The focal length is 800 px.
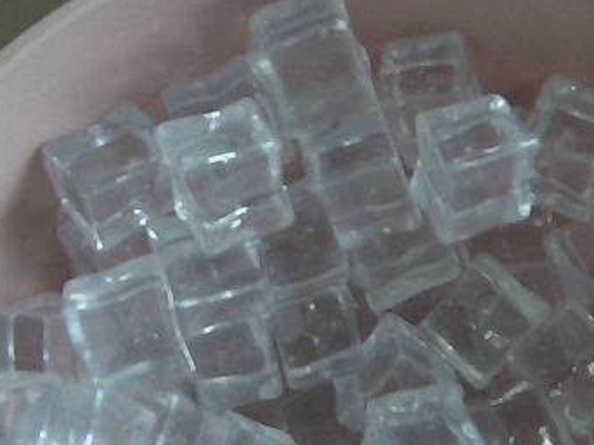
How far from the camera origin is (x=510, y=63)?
0.184 meters

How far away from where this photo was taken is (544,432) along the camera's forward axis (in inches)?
7.26

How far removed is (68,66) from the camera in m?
0.162

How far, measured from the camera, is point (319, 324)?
7.45 inches

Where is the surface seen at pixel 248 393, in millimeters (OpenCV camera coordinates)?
(-11, 40, 190)

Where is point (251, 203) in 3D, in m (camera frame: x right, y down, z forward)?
(-0.010, -0.004, 0.173)

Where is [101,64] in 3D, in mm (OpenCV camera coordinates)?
(-41, -33, 168)

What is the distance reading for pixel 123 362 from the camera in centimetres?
17.2

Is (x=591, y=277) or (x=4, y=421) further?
(x=591, y=277)

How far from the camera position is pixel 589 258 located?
0.600ft

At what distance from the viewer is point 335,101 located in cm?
17.2

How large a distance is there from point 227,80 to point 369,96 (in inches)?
1.29

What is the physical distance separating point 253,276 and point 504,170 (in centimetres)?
6.1

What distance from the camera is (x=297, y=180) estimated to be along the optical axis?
0.177 m

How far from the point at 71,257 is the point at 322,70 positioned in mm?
75

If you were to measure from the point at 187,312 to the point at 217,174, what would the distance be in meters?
0.032

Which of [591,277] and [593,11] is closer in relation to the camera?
[593,11]

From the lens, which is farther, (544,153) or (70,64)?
(544,153)

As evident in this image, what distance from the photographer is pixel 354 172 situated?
176mm

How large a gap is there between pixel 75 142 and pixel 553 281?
11.6 cm

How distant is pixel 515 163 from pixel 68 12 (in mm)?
96
